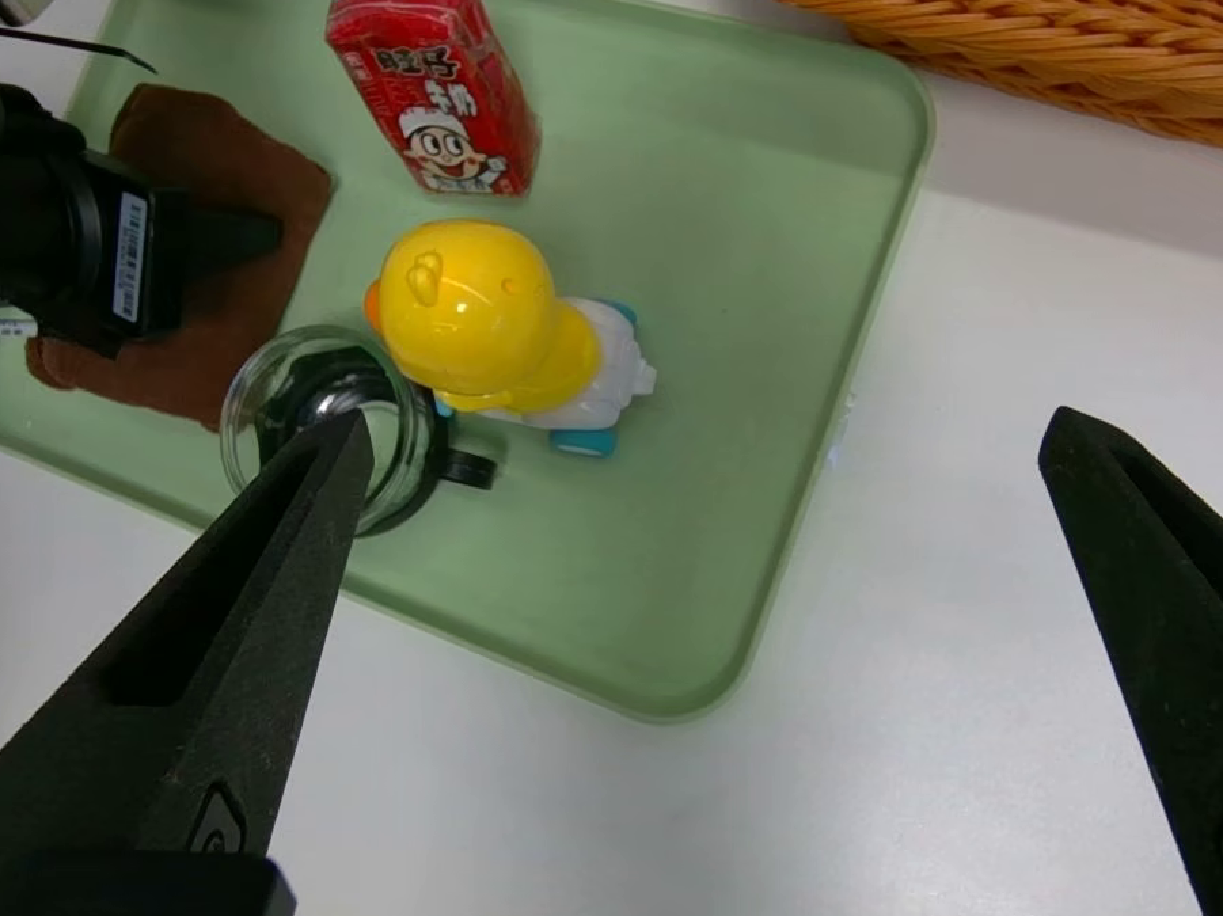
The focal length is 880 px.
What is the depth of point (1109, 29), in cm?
24.7
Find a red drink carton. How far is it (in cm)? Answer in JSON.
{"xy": [411, 40], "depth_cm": 28.8}
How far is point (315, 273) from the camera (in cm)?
38.3
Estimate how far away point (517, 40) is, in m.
0.379
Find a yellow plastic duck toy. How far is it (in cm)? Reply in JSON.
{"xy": [527, 356], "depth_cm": 26.4}
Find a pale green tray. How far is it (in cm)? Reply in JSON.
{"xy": [713, 209], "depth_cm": 35.1}
